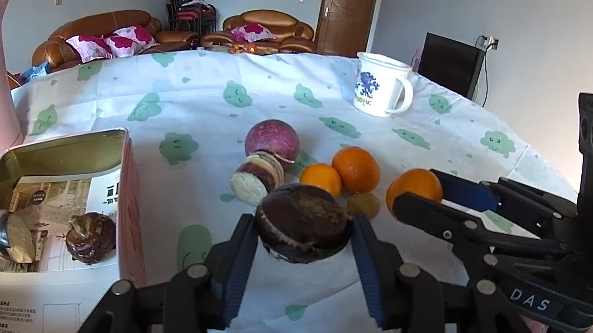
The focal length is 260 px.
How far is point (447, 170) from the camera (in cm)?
31.9
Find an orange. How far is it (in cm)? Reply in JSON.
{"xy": [322, 175], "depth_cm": 21.4}
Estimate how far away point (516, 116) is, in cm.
106.9
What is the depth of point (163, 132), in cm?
28.5
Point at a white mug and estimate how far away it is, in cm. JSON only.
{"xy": [381, 77], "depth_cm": 40.7}
